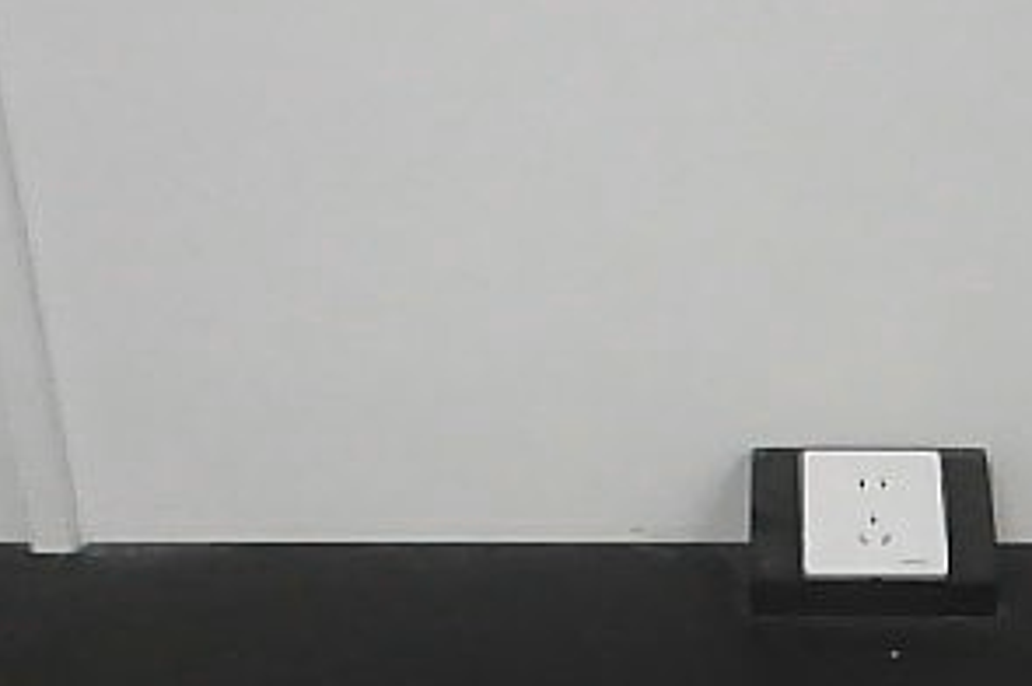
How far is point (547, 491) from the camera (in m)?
1.084
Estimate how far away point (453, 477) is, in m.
1.076
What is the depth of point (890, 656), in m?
0.994
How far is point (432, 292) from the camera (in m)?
1.023
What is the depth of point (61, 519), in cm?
108.3
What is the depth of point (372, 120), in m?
0.979
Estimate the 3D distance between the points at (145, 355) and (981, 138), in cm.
51.8
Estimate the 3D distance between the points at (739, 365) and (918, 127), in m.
0.181
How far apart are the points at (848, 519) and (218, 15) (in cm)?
45.7
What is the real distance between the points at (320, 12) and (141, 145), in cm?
13.6
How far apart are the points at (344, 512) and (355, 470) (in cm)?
3.3
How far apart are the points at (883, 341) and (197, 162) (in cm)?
41.5
